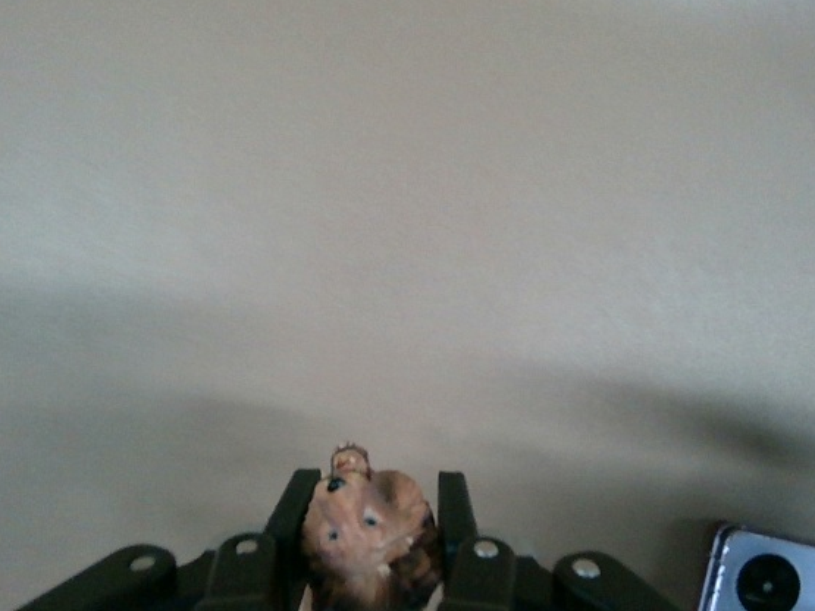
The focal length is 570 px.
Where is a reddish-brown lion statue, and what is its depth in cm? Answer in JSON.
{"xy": [370, 539], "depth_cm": 12.0}
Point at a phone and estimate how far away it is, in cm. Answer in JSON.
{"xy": [783, 597], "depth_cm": 27.1}
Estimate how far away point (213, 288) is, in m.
0.272
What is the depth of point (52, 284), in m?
0.268
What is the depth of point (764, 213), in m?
0.288
